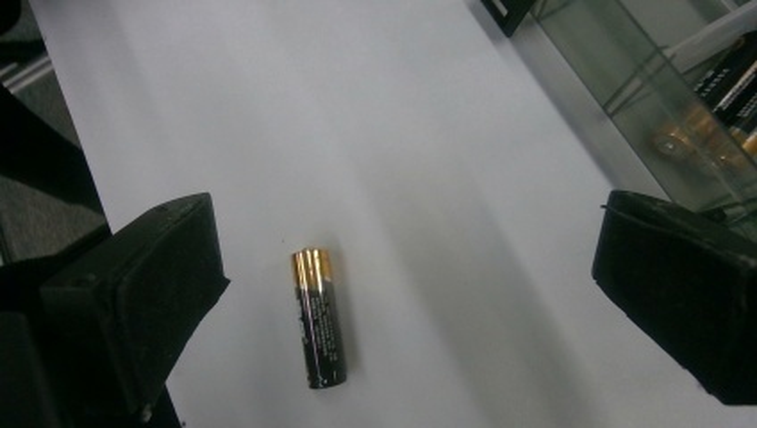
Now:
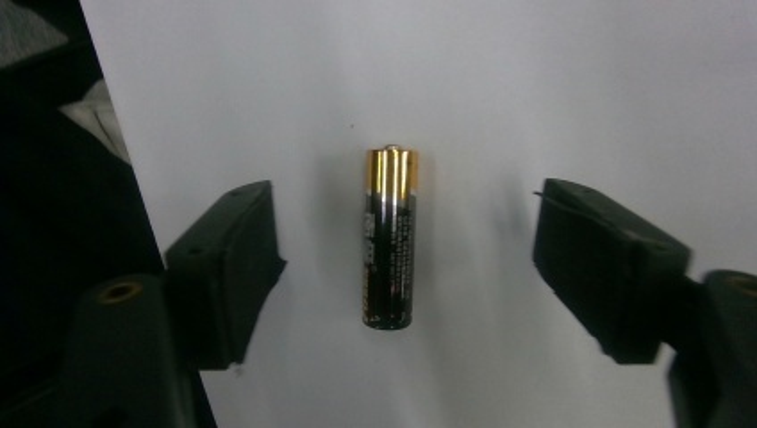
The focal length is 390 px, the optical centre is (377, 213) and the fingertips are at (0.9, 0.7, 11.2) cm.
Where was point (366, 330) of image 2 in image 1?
[311, 394]
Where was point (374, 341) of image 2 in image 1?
[320, 401]
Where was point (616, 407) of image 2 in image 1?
out of view
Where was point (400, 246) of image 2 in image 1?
[321, 319]
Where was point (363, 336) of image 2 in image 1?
[310, 400]
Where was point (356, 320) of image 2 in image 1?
[301, 389]
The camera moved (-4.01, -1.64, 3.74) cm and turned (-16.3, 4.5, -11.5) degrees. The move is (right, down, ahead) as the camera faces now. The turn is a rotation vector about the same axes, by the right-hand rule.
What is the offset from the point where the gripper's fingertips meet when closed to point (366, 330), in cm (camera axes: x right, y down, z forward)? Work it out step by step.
Same point in image 1: (311, 394)
Lens distortion: small
Corrected for the turn = (311, 394) rotated by (16.3, -4.5, 11.5) degrees = (263, 256)
Parallax in x = 263 - 366 = -103 px
Pixels from centre = 263 - 377 = -114 px
Depth = (focal length * move right - pixels from centre * move ahead) / parallax = (390 * (-4.01) - (-114) * 3.74) / (-103) = (-1563.9 - (-426.36)) / (-103) = -1137.54 / (-103) = 11.0 cm
Right of the camera = (x - centre x) * depth / focal length = (366 - 377) * 11.0 / 390 = -0.3 cm
Down from the camera = (y - centre y) * depth / focal length = (330 - 213) * 11.0 / 390 = 3.3 cm
From the fingertips = (right, down, depth) - fingertips = (-0.3, 3.3, 11.0) - (0.9, 0.7, 11.2) = (-1.2, 2.6, -0.2) cm
Between the fingers? no
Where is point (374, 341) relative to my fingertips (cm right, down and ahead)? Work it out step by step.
Same point in image 1: (320, 401)
Lens distortion: small
Corrected for the turn = (320, 401) rotated by (16.3, -4.5, 11.5) degrees = (271, 264)
Parallax in x = 271 - 374 = -103 px
Pixels from centre = 271 - 377 = -106 px
Depth = (focal length * move right - pixels from centre * move ahead) / parallax = (390 * (-4.01) - (-106) * 3.74) / (-103) = (-1563.9 - (-396.44)) / (-103) = -1167.46 / (-103) = 11.3 cm
Right of the camera = (x - centre x) * depth / focal length = (374 - 377) * 11.3 / 390 = -0.1 cm
Down from the camera = (y - centre y) * depth / focal length = (341 - 213) * 11.3 / 390 = 3.7 cm
From the fingertips = (right, down, depth) - fingertips = (-0.1, 3.7, 11.3) - (0.9, 0.7, 11.2) = (-1.0, 3.0, 0.1) cm
Between the fingers? no
